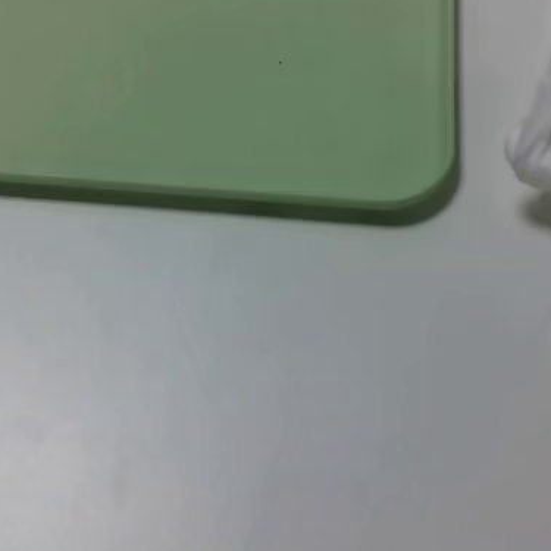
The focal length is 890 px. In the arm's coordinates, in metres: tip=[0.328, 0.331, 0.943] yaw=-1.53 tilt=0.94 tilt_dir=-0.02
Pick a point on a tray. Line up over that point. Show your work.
Tray: at (181, 24)
Going straight down, the gripper lands: below the image
Offset right in the image ≈ -0.024 m
Offset up in the image ≈ 0.284 m
Image right, in the arm's axes = (cos(yaw), sin(yaw)) = (cos(-1.53), sin(-1.53)) = (0.041, -0.999)
Image up, in the arm's axes = (-sin(yaw), cos(yaw)) = (0.999, 0.041)
Move = offset right · image right + offset up · image up = -0.024 · (0.041, -0.999) + 0.284 · (0.999, 0.041) = (0.283, 0.036) m
Goal = tip + move = (0.328, 0.331) + (0.283, 0.036) = (0.611, 0.367) m
Length of the move = √(0.283² + 0.036²) = 0.285 m
Lined up before the move (within 0.02 m)? 0.285 ≥ 0.02, so no
